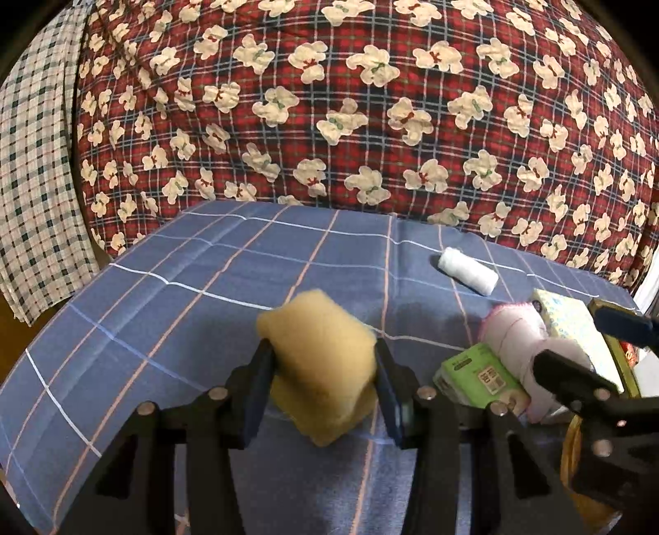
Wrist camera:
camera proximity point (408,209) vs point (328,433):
point (328,433)
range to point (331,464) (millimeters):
119
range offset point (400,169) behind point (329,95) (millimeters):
56
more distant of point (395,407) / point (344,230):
point (344,230)
